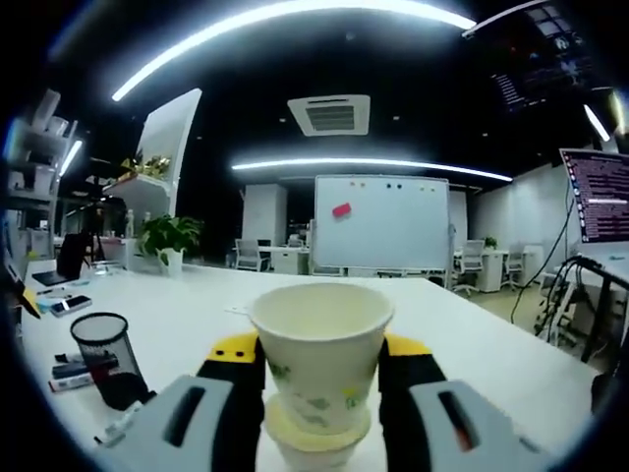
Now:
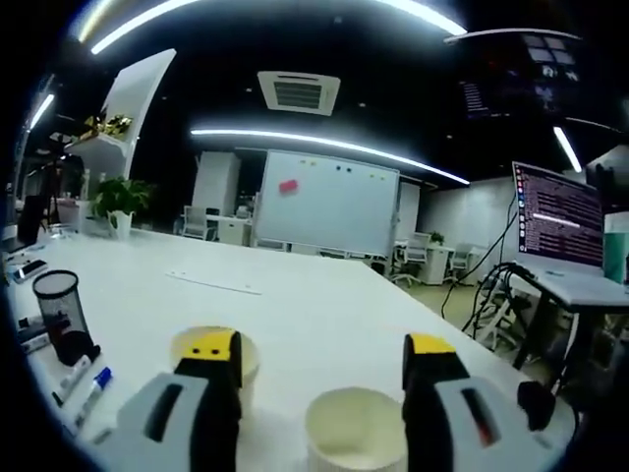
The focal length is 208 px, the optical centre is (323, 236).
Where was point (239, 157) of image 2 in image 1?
[285, 187]
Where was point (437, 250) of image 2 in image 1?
[492, 255]
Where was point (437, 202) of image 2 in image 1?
[484, 204]
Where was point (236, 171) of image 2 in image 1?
[283, 201]
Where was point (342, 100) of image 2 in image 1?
[376, 117]
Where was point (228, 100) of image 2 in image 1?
[264, 133]
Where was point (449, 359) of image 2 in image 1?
on the gripper
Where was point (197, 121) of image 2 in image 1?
[236, 156]
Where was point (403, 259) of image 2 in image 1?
[460, 269]
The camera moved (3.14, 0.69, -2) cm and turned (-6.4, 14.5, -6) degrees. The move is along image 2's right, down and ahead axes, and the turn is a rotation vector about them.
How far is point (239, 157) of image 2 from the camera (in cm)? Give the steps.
Match in image 1: (285, 187)
Lens distortion: too large to triangulate
Depth by eye: about 560.3 cm
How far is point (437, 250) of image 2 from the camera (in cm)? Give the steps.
Match in image 1: (492, 255)
Lens distortion: too large to triangulate
Depth by eye: about 359.5 cm
